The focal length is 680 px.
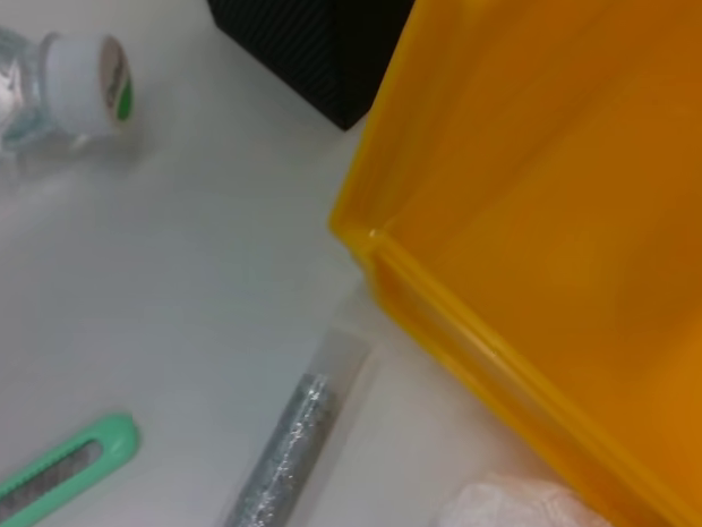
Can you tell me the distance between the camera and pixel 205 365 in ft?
0.74

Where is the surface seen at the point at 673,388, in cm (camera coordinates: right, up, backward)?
(10.1, -3.9, -21.5)

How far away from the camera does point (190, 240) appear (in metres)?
0.24

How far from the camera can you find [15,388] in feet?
0.75

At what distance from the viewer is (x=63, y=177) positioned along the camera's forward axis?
25.3cm

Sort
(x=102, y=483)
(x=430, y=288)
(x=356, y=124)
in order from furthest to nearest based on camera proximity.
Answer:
(x=356, y=124) → (x=102, y=483) → (x=430, y=288)

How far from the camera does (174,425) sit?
220 mm

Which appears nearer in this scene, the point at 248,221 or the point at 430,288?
the point at 430,288

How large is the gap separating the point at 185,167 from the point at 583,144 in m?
0.14

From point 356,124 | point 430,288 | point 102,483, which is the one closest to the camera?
point 430,288

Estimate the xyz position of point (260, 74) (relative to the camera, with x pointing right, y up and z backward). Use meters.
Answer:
(-0.034, 0.072, -0.263)

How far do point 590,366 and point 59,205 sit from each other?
191 millimetres

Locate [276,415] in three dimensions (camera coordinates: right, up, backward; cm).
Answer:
(-2.4, -4.8, -21.9)

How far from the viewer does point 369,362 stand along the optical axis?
223 mm

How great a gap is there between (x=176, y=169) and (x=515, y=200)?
0.12 meters

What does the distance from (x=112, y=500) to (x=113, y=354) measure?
0.05 metres

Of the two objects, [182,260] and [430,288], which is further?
[182,260]

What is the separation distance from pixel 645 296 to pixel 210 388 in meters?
0.14

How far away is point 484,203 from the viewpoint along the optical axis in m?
0.23

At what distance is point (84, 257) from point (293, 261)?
0.240 feet

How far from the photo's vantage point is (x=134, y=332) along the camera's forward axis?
231 millimetres

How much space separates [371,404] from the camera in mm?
219

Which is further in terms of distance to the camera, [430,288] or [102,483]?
[102,483]
